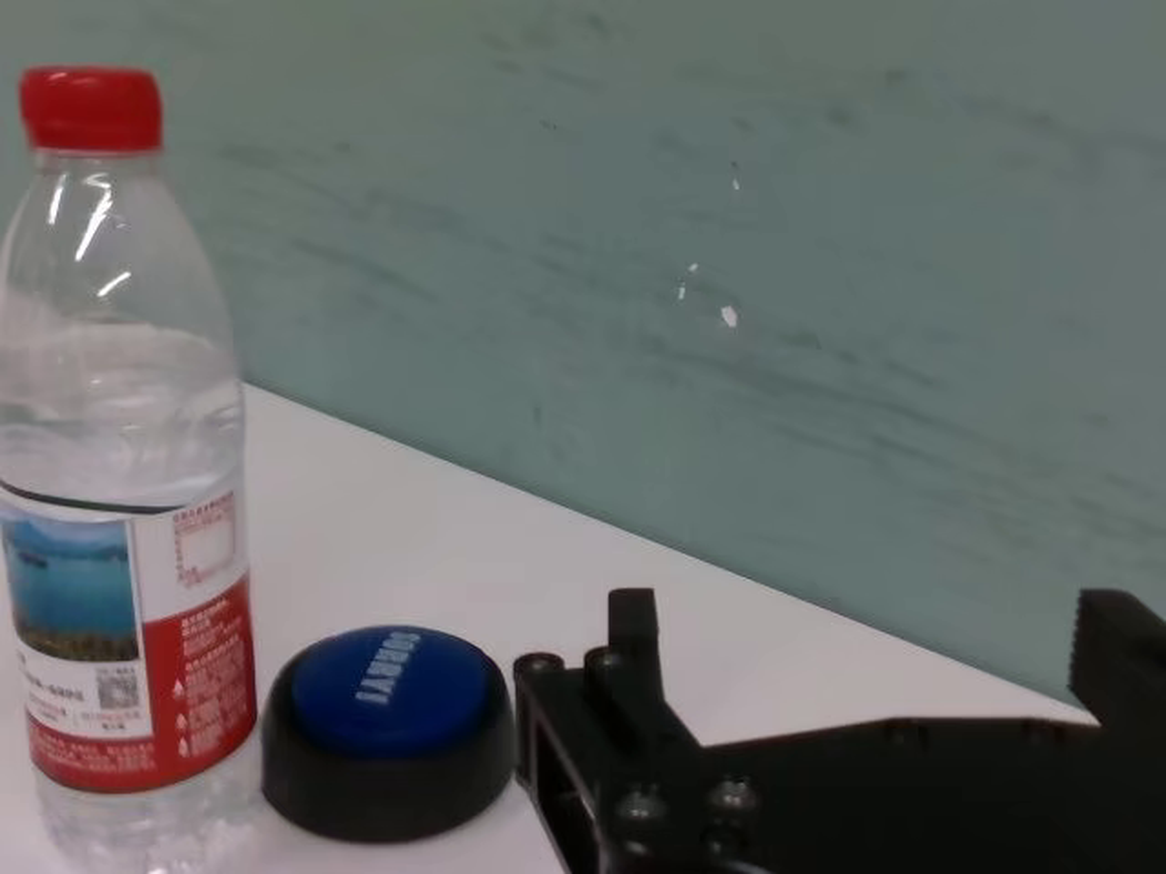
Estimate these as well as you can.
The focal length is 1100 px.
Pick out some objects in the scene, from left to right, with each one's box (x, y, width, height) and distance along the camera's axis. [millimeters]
1. plastic water bottle: [0, 67, 257, 807]; 281 mm
2. blue push button: [292, 626, 196, 131]; 361 mm

